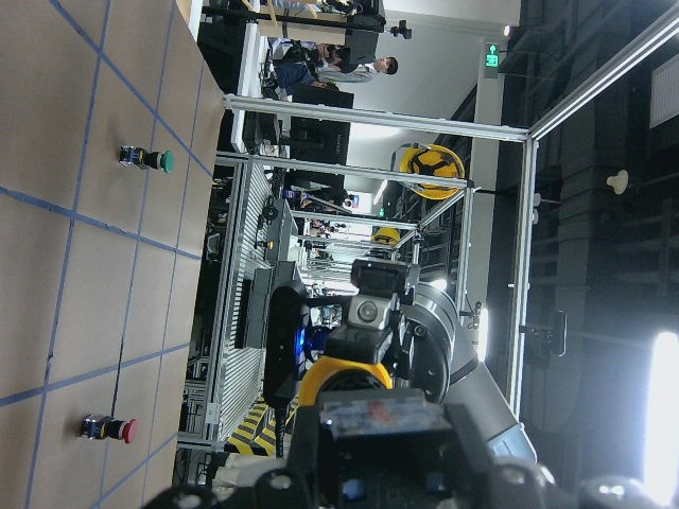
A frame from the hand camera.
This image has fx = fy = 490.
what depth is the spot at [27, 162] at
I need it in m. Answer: approx. 0.569 m
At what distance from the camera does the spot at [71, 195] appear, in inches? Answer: approx. 26.5 in
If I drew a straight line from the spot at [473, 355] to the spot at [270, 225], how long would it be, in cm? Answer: approx. 191.2 cm
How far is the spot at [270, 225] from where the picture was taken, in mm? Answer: approx. 2266 mm
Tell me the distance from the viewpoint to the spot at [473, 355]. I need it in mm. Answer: approx. 422 mm
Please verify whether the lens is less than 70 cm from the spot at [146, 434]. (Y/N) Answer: N
